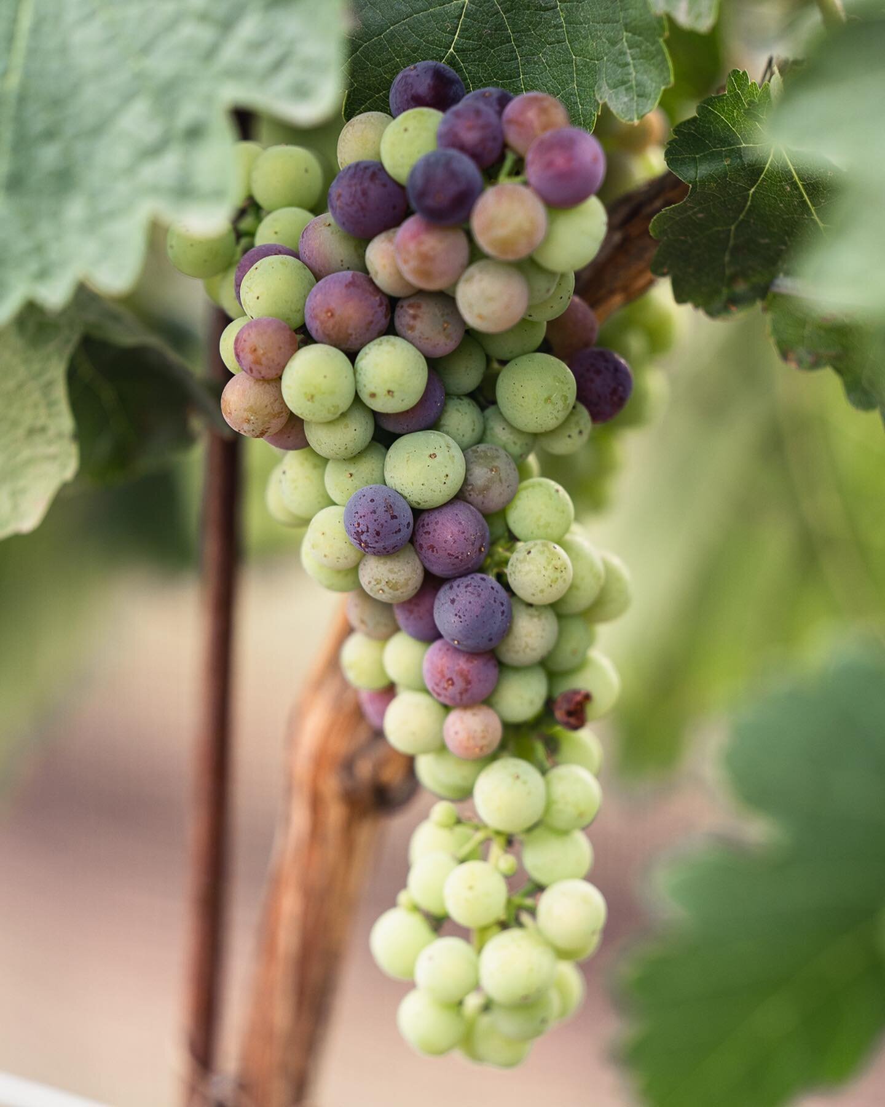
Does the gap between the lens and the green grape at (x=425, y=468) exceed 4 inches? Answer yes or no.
Yes.
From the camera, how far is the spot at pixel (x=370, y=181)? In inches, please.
8.8 inches.
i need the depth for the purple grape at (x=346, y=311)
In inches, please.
Roughly 9.0 inches from the viewpoint.
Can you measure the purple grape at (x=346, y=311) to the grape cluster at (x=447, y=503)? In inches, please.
That's roughly 1.4 inches.
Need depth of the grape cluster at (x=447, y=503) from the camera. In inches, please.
Looks like 9.5 inches.
